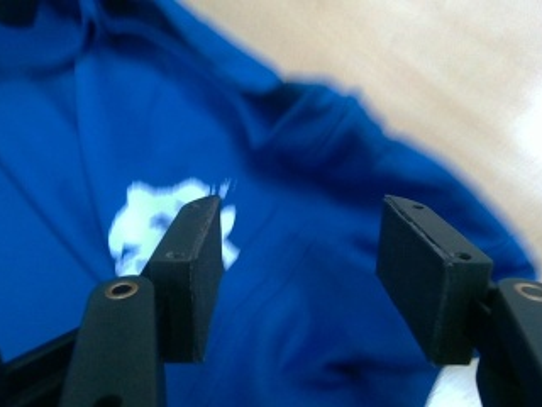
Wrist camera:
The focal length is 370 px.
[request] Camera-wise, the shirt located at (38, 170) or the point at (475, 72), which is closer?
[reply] shirt located at (38, 170)
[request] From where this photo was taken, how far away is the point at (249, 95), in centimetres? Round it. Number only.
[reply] 18
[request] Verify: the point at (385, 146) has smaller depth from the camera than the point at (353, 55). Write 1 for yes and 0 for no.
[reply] 1
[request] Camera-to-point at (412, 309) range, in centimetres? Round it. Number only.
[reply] 8
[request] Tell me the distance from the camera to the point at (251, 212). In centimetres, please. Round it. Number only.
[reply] 16
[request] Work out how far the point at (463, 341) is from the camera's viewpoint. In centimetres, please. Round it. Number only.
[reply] 7
